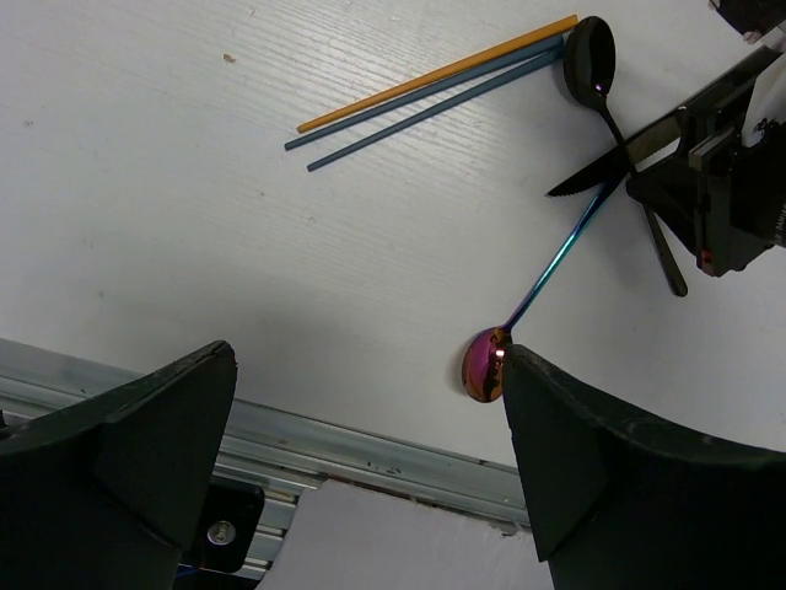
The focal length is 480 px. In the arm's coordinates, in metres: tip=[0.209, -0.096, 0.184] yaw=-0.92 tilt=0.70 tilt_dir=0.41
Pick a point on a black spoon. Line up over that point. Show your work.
Black spoon: pixel (591, 54)
Where the gripper would land: (327, 270)
Offset right in the image ≈ 0.161 m
Offset up in the image ≈ 0.132 m
Image right, in the arm's axes = (cos(yaw), sin(yaw)) = (cos(-0.92), sin(-0.92)) = (0.606, -0.796)
Image up, in the arm's axes = (-sin(yaw), cos(yaw)) = (0.796, 0.606)
Move = offset right × image right + offset up × image up = 0.161 × (0.606, -0.796) + 0.132 × (0.796, 0.606) = (0.203, -0.048) m
Target = tip + move = (0.209, -0.096) + (0.203, -0.048) = (0.412, -0.144) m
Length of the move = √(0.203² + (-0.048)²) = 0.209 m
Already lined up (within 0.02 m)? 0.209 ≥ 0.02, so no
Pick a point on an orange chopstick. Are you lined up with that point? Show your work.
Orange chopstick: pixel (563, 25)
Where the gripper would land: (327, 270)
Offset right in the image ≈ 0.151 m
Offset up in the image ≈ 0.154 m
Image right, in the arm's axes = (cos(yaw), sin(yaw)) = (cos(-0.92), sin(-0.92)) = (0.606, -0.796)
Image up, in the arm's axes = (-sin(yaw), cos(yaw)) = (0.796, 0.606)
Move = offset right × image right + offset up × image up = 0.151 × (0.606, -0.796) + 0.154 × (0.796, 0.606) = (0.214, -0.027) m
Target = tip + move = (0.209, -0.096) + (0.214, -0.027) = (0.423, -0.123) m
Length of the move = √(0.214² + (-0.027)²) = 0.216 m
Lined up (within 0.02 m)? 0.216 ≥ 0.02, so no
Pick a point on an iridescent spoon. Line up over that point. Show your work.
Iridescent spoon: pixel (482, 368)
Where the gripper would land: (327, 270)
Offset right in the image ≈ 0.100 m
Offset up in the image ≈ -0.066 m
Image right, in the arm's axes = (cos(yaw), sin(yaw)) = (cos(-0.92), sin(-0.92)) = (0.606, -0.796)
Image up, in the arm's axes = (-sin(yaw), cos(yaw)) = (0.796, 0.606)
Move = offset right × image right + offset up × image up = 0.100 × (0.606, -0.796) + (-0.066) × (0.796, 0.606) = (0.008, -0.120) m
Target = tip + move = (0.209, -0.096) + (0.008, -0.120) = (0.217, -0.216) m
Length of the move = √(0.008² + (-0.120)²) = 0.120 m
Already lined up (within 0.02 m)? 0.120 ≥ 0.02, so no
